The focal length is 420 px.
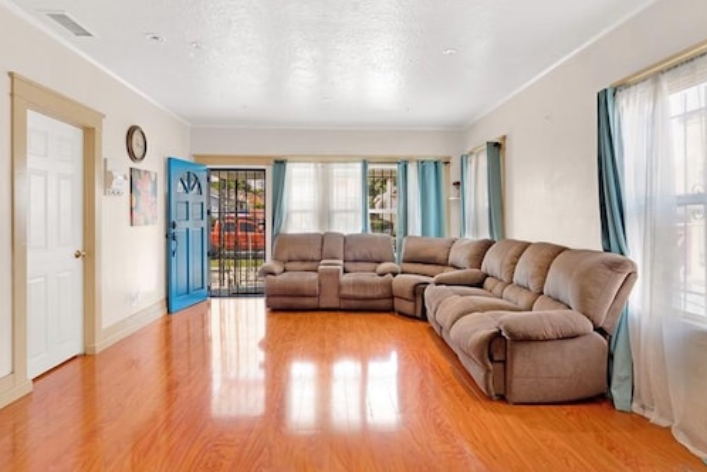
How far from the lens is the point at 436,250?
19.0 feet

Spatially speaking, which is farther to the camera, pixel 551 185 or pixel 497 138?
pixel 497 138

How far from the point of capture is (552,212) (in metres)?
3.87

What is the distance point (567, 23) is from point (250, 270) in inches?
226

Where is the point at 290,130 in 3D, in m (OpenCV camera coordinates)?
(-0.98, -1.65, 6.41)

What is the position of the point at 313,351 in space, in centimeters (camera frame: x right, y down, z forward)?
(-37, 105, 385)

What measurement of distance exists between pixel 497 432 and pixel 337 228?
451cm

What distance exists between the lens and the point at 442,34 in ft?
10.2

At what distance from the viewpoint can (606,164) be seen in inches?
113

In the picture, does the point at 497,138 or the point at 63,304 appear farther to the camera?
the point at 497,138

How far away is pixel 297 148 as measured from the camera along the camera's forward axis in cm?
643

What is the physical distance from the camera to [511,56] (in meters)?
3.58

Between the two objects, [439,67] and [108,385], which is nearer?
[108,385]

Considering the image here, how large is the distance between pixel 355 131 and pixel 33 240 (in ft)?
14.7

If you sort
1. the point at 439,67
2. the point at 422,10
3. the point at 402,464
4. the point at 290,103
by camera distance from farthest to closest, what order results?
the point at 290,103, the point at 439,67, the point at 422,10, the point at 402,464

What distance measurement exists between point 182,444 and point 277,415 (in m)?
0.56

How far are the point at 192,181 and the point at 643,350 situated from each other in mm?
5435

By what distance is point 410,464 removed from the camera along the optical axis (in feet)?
6.99

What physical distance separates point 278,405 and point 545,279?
2305mm

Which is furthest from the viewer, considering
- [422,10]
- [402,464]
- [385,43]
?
[385,43]

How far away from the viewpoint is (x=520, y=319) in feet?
9.16

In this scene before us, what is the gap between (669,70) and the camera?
245 cm

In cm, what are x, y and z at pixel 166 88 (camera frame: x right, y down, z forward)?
(-203, -160, 446)
